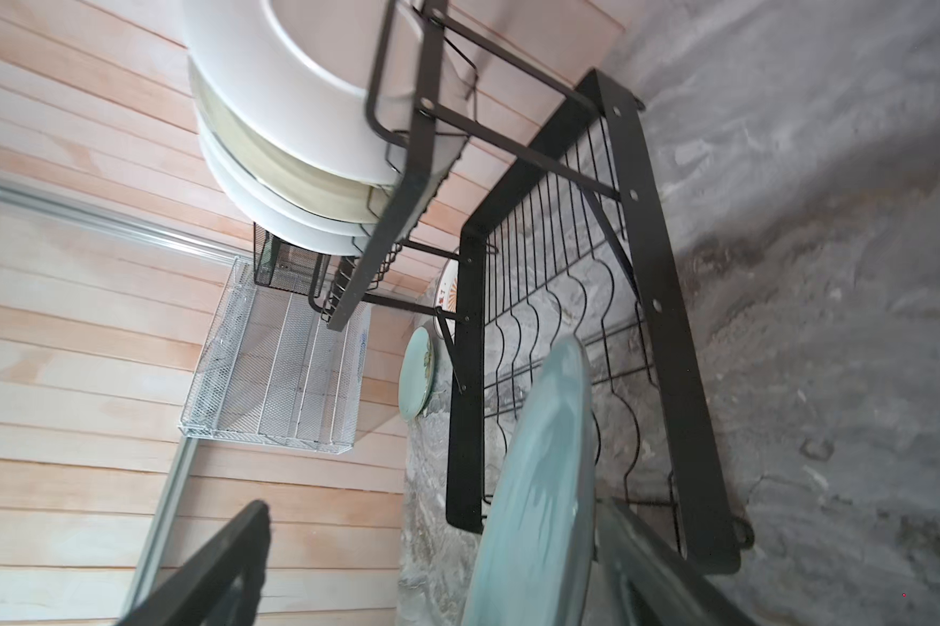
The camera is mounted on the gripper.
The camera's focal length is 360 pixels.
what side of the pale plate located at [283, 56] is the gripper on, horizontally speaking, in this image?
[A] left
[B] right

B

The black metal dish rack located at [548, 234] doesn't move, so does the pale plate located at [283, 56] have to travel farther from the camera or closer to the camera to get to it?
[A] closer
[B] farther

B

I need the pale plate located at [283, 56] at the black metal dish rack located at [548, 234]. Do I move it left or right in the picture?
[A] right
[B] left

A

Tell me whether the black metal dish rack located at [548, 234] needs to go down or up in the image to reach the pale plate located at [283, 56].
[A] up
[B] down

A

